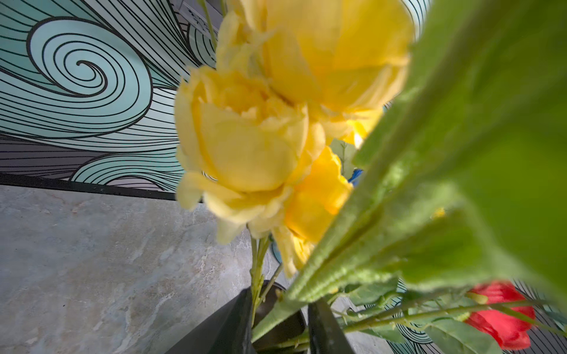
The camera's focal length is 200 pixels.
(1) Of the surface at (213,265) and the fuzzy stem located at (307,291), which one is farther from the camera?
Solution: surface at (213,265)
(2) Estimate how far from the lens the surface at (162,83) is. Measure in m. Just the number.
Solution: 0.341
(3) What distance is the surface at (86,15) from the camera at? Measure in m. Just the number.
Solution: 0.251
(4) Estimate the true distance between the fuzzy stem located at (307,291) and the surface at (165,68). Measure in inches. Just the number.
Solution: 15.2
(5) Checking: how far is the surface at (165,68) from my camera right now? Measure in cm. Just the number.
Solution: 32.8
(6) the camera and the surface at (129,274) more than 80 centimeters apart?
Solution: no
